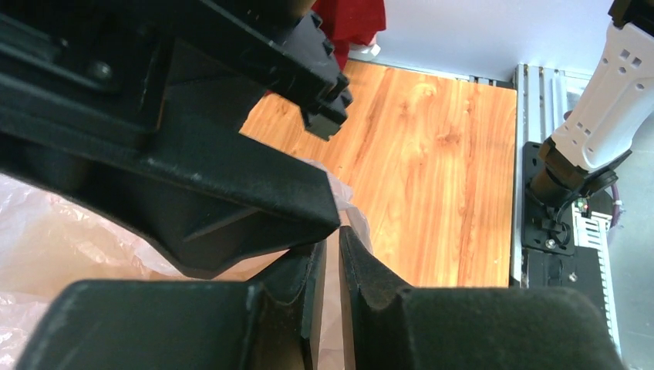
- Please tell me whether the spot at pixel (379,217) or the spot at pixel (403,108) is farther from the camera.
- the spot at pixel (403,108)
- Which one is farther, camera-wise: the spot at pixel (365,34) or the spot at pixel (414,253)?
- the spot at pixel (365,34)
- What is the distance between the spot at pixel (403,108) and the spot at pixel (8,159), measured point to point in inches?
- about 24.4 inches
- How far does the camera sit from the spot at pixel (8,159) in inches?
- about 2.5 inches
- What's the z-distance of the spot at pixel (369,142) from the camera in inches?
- about 23.4 inches
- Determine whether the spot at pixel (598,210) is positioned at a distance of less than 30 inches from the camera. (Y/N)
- Y
